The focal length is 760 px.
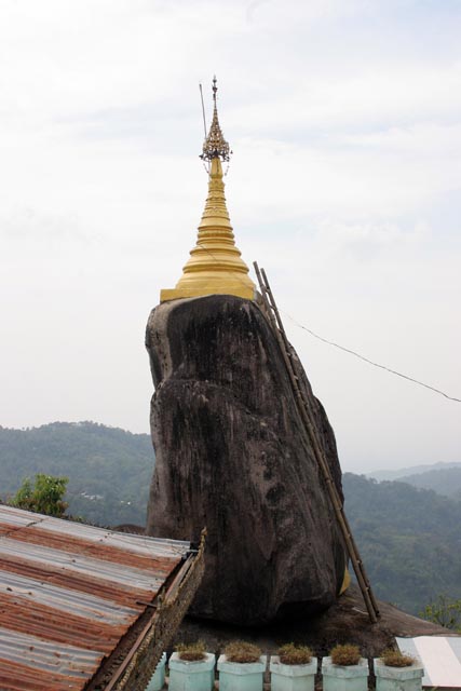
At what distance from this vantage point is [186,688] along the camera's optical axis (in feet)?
36.1

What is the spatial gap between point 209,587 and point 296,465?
2.61 meters

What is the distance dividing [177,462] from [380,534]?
6044 cm

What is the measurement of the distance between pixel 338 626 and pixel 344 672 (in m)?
2.63

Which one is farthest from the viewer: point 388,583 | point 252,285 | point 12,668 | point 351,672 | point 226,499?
point 388,583

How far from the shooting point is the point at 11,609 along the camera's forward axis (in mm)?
5938

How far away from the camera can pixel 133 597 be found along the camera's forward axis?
6.72 m

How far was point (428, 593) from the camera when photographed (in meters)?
52.1

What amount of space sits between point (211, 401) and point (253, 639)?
4211 mm

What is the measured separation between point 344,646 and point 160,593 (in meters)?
5.71

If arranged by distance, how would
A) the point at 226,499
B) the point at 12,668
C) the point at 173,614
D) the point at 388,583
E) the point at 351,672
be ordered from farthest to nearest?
the point at 388,583 > the point at 226,499 > the point at 351,672 > the point at 173,614 > the point at 12,668

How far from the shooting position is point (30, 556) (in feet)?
24.0

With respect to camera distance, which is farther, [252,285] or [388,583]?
[388,583]

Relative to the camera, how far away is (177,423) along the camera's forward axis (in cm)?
1389

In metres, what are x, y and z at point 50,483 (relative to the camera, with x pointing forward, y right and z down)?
(21.69, -5.14, 3.93)

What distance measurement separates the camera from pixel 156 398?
14.3 m

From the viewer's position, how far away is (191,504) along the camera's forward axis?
533 inches

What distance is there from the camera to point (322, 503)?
1435 cm

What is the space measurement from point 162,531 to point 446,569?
50832mm

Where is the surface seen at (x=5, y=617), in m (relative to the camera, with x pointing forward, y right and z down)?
(5.77, -1.71, 2.06)

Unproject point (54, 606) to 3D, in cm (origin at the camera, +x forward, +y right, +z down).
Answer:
(616, -143, 211)

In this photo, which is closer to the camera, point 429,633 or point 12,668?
point 12,668

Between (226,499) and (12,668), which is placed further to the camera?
(226,499)
